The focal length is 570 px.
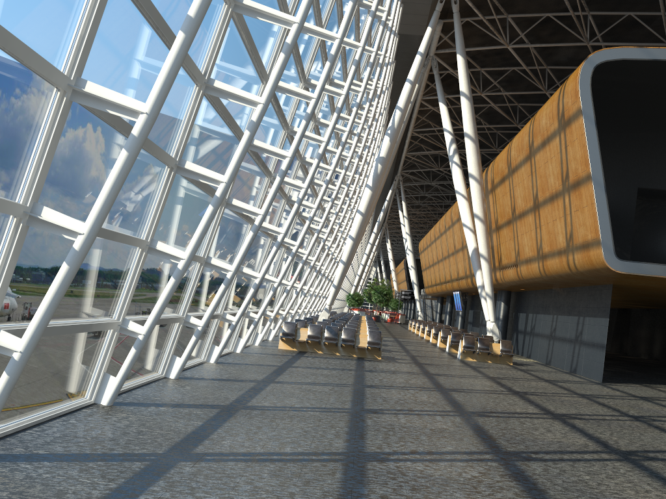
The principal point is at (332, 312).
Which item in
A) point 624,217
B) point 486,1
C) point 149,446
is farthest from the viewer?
point 486,1

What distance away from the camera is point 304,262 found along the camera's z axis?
1822 centimetres

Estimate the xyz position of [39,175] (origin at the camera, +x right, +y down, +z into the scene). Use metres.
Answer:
(-2.46, -1.14, 4.81)

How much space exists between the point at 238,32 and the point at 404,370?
9801mm

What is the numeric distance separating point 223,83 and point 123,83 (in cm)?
201

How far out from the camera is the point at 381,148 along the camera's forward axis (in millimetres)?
24054

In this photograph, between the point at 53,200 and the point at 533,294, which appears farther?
the point at 533,294

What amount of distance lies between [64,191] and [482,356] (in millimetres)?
17762

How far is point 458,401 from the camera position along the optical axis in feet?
36.0

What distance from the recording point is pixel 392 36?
20.6 m

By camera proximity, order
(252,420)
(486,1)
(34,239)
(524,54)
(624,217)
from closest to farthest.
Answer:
1. (34,239)
2. (252,420)
3. (624,217)
4. (486,1)
5. (524,54)

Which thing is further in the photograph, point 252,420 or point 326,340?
point 326,340

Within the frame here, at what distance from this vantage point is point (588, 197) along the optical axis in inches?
560

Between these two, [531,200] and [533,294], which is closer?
[531,200]

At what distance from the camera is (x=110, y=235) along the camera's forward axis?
6400 mm

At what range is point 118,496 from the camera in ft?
14.5

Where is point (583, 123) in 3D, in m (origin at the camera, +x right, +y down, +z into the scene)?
(6.08, -4.59, 13.94)

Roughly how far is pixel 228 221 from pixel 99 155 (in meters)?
5.35

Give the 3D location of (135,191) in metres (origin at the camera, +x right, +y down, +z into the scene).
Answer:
(-2.34, -1.42, 6.80)

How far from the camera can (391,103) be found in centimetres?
3511

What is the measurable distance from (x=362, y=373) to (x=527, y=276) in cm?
970

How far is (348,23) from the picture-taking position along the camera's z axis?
10023 mm

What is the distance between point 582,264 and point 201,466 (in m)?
13.0
